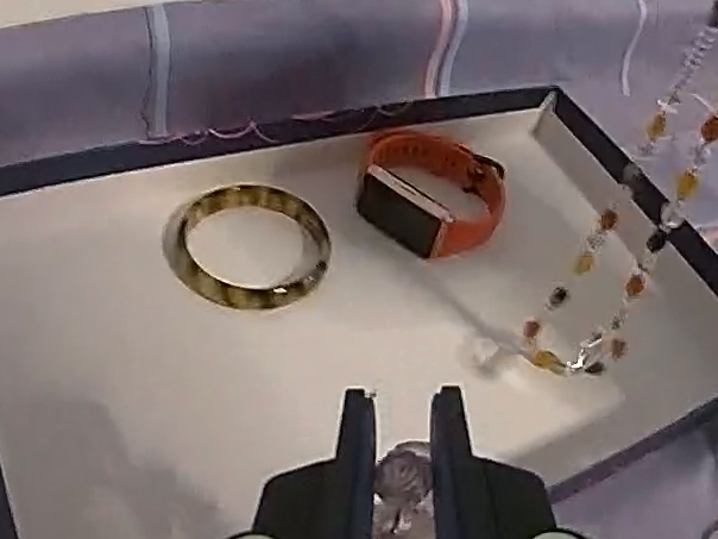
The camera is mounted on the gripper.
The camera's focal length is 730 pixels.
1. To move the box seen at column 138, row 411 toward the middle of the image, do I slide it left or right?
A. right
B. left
A. right
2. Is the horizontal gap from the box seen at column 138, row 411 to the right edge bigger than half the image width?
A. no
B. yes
B. yes
